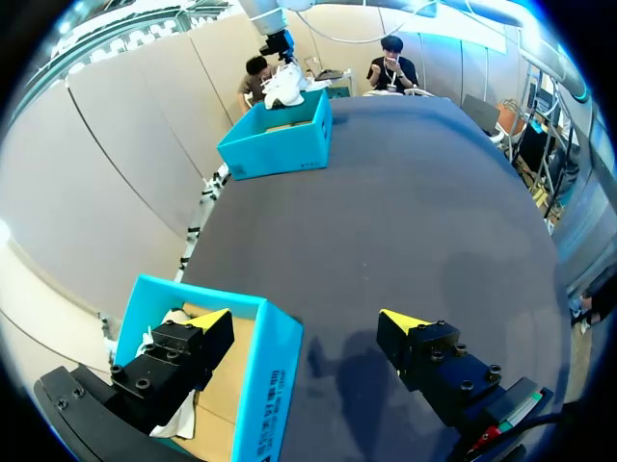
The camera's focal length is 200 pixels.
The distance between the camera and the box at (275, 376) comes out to twenty-one centimetres.
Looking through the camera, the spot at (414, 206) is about forty centimetres away.
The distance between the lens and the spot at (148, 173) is one hundred sixteen centimetres.
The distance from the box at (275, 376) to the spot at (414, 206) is forty-one centimetres.
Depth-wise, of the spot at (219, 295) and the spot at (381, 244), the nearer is the spot at (219, 295).
